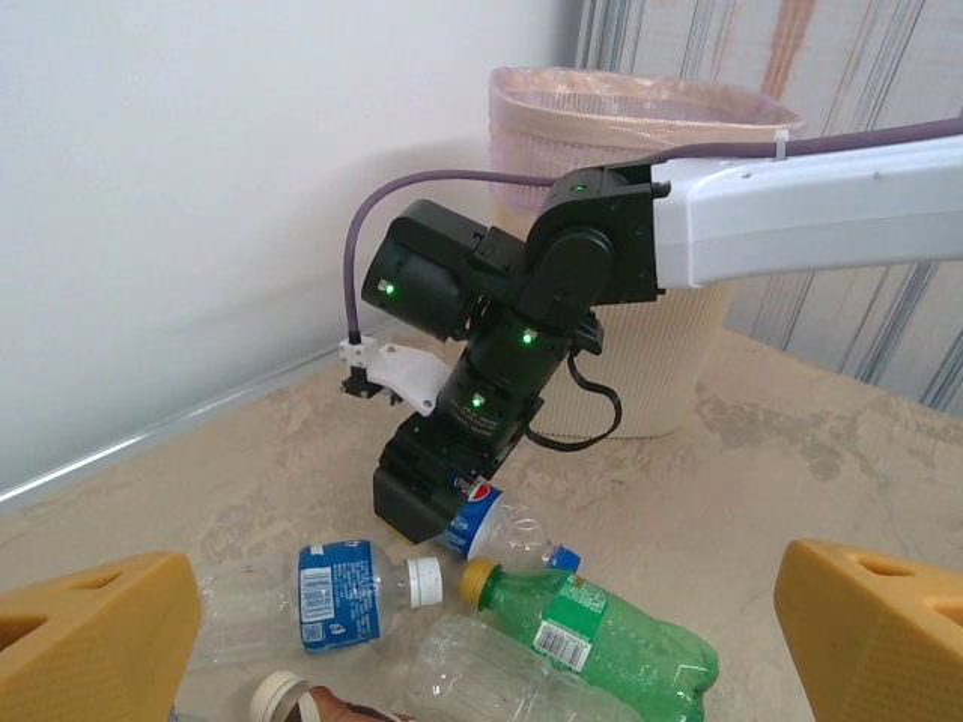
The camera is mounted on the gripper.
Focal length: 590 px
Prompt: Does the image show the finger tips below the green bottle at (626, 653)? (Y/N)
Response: N.

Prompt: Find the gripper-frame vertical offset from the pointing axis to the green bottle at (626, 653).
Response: It's 0.227 metres down.

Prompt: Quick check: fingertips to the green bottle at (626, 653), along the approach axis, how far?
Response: 0.157 metres forward.

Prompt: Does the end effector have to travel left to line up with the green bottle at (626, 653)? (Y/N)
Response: N.

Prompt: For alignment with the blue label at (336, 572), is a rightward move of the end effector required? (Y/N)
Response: N.

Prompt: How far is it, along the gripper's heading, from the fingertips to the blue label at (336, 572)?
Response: The blue label at (336, 572): 0.194 metres.

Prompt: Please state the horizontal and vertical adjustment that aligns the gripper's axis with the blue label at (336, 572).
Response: Go 0.088 metres left and 0.204 metres down.

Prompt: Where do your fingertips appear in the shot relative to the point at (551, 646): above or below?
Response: The fingertips appear above the point at (551, 646) in the shot.

